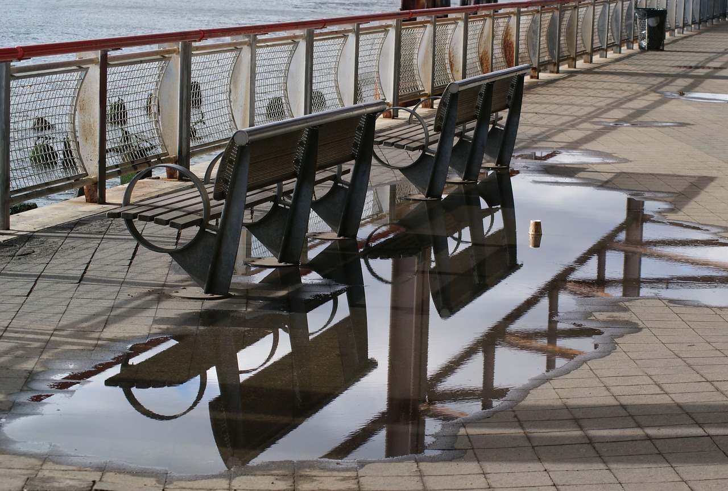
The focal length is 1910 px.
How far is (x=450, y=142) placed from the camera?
641 inches

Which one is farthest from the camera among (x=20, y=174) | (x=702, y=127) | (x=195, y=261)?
(x=702, y=127)

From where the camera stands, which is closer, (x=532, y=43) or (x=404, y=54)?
(x=404, y=54)

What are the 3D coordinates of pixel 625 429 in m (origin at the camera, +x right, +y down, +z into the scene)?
(1.05, 0.74, 7.65)

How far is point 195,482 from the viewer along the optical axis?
669 cm

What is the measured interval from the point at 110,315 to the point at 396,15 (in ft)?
51.0

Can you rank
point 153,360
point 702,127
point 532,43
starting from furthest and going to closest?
1. point 532,43
2. point 702,127
3. point 153,360

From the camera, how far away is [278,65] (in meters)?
20.6

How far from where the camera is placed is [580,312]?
10.7 metres

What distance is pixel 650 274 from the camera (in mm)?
12328

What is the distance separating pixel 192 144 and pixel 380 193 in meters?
2.24

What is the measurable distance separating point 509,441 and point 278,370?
174cm

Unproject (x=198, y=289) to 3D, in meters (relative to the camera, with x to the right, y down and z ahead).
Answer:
(-0.97, 0.26, 11.20)

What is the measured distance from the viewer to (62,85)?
48.8ft

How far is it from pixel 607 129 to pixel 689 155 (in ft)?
14.1

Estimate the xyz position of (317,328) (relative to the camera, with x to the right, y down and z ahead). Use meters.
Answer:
(-0.25, 0.44, 10.05)

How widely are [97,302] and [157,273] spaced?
50.4 inches

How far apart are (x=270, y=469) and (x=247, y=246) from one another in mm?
6457

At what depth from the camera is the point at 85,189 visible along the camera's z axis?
15544 mm

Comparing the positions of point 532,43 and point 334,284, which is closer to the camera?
point 334,284

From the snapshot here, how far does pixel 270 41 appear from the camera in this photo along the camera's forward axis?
19933mm

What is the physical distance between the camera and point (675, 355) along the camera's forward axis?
30.6 ft

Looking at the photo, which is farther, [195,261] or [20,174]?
[20,174]
